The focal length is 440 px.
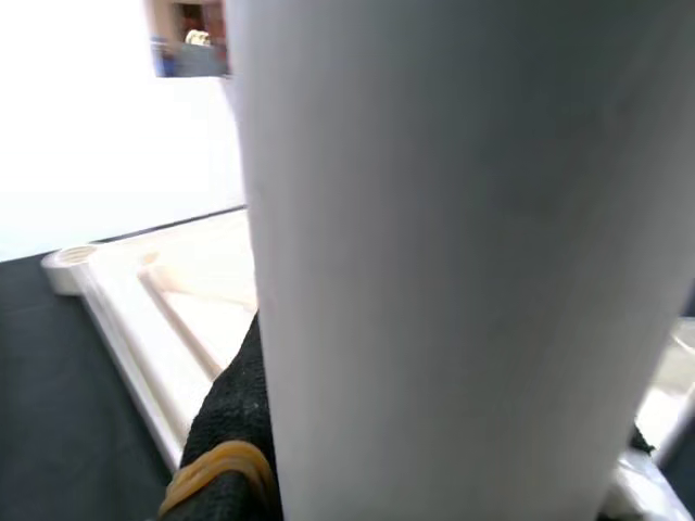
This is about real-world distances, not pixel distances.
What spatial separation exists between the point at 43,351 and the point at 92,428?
0.110 m

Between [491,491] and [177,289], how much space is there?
359 mm

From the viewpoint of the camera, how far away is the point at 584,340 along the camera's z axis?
2.04 inches

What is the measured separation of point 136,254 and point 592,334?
1.391ft

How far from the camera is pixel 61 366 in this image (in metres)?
0.323

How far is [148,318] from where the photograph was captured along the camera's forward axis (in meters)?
0.316

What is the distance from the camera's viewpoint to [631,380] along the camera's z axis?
58 mm

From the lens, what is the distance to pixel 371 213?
48 mm

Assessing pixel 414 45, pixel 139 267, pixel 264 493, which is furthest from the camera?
pixel 139 267

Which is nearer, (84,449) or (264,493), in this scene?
(264,493)

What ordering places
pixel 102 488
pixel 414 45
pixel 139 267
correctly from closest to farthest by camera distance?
pixel 414 45 → pixel 102 488 → pixel 139 267

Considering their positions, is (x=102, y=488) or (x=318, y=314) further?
(x=102, y=488)

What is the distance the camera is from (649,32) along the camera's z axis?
0.042 metres

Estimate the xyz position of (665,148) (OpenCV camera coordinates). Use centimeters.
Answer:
(3.3, -1.2, 4.6)

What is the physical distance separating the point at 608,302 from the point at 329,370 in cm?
3.5

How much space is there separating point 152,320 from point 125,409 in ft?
0.205

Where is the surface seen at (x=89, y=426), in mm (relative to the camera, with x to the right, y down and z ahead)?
(-165, 106, 273)

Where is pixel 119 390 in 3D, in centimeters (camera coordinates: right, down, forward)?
(-15.9, 9.1, 29.9)

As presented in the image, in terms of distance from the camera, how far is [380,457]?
6.0 cm

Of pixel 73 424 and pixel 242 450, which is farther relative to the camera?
pixel 73 424

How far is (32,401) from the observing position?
29.4 cm

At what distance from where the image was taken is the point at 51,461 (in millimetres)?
251
